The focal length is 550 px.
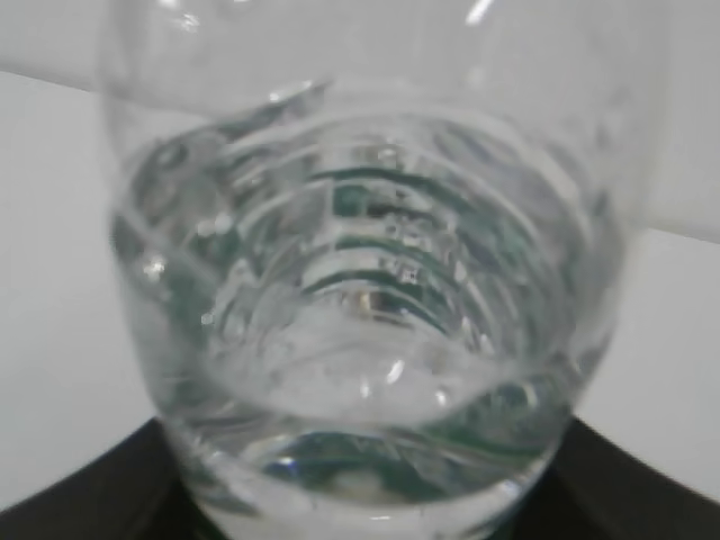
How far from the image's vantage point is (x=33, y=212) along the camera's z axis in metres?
0.48

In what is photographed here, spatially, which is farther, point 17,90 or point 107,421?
point 17,90

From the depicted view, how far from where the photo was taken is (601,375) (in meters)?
0.38

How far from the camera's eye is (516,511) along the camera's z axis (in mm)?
85

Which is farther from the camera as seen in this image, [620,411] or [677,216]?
[677,216]

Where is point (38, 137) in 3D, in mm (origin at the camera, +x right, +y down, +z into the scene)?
(-327, -114, 562)

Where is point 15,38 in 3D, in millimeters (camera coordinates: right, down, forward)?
(-398, -243, 637)

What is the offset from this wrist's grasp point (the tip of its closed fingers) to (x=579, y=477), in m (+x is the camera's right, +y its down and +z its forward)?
(0.028, 0.003, -0.051)

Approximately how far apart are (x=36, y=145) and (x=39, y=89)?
12.9 cm

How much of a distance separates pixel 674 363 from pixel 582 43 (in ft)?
0.82

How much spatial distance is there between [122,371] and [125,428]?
43mm

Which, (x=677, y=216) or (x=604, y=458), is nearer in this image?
(x=604, y=458)

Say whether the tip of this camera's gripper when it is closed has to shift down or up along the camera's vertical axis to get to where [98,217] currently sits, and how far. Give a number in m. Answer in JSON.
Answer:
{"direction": "up", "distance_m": 0.053}

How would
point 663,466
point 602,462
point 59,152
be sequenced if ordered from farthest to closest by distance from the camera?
point 59,152 → point 663,466 → point 602,462

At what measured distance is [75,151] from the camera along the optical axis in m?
0.55

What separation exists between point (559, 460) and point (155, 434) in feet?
0.19

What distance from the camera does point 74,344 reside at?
376mm

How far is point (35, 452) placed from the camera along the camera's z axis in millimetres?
318

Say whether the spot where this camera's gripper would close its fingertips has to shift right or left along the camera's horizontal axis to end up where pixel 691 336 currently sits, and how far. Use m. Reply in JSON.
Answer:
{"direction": "right", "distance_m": 0.241}

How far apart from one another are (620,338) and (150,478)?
0.40 meters

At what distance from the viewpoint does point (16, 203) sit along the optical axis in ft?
1.59

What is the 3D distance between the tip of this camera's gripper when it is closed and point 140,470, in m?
0.06

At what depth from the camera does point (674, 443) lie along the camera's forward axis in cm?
34.1

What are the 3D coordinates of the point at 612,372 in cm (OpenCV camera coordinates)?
(17.1, 8.4, 38.0)

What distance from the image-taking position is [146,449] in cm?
7.8

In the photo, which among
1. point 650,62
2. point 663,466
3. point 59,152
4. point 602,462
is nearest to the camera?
point 602,462

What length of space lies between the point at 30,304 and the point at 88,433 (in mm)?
126
